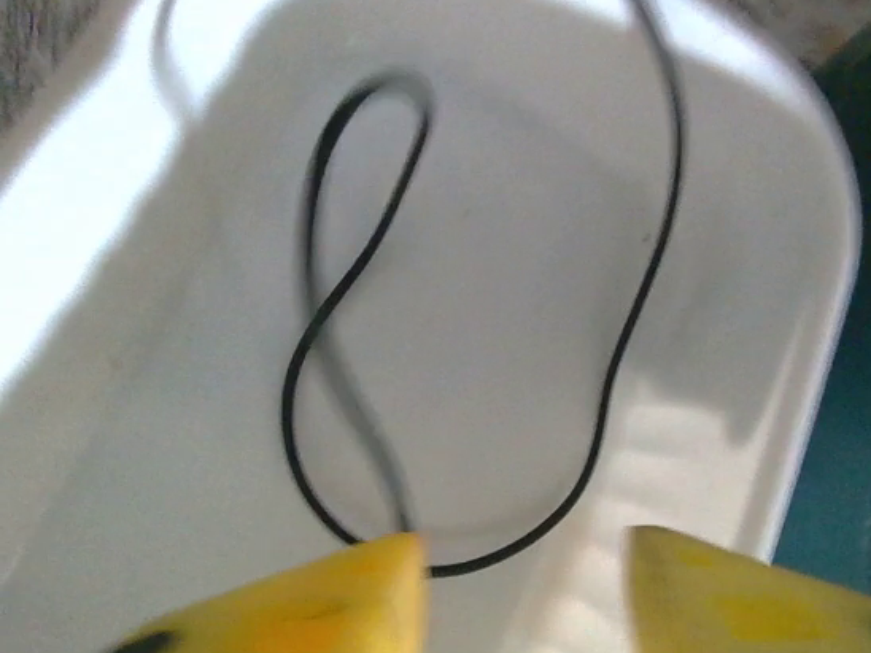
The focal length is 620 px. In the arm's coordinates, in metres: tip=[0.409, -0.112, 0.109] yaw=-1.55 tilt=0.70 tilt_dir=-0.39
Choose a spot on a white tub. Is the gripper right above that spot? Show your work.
White tub: pixel (156, 166)
Where the gripper would land: (430, 510)
Gap right in the image ≈ -0.068 m
Gap up in the image ≈ 0.081 m
Image right, in the arm's axes = (cos(yaw), sin(yaw)) = (cos(-1.55), sin(-1.55)) = (0.021, -1.000)
Image up, in the arm's axes = (-sin(yaw), cos(yaw)) = (1.000, 0.021)
Move = gap right × image right + gap up × image up = -0.068 × (0.021, -1.000) + 0.081 × (1.000, 0.021) = (0.080, 0.070) m
Target = tip + move = (0.409, -0.112) + (0.080, 0.070) = (0.489, -0.042) m
Length of the move = √(0.080² + 0.070²) = 0.106 m
Lined up (within 0.02 m)? 0.106 ≥ 0.02, so no
